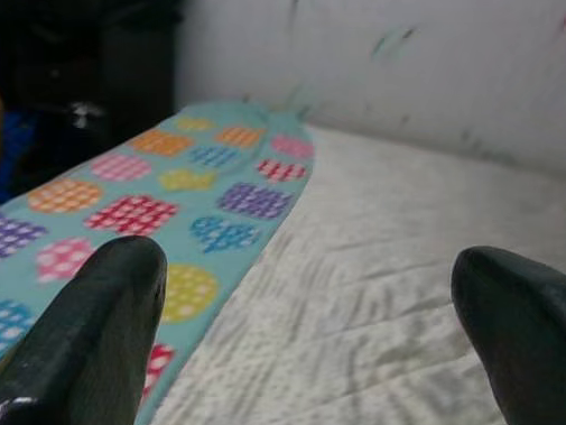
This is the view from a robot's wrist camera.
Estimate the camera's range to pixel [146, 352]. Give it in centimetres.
I'd estimate 8.9 centimeters.

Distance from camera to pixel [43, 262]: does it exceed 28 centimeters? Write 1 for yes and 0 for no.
1

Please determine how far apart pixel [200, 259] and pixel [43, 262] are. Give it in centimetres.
Around 24.4 centimeters, point to point.

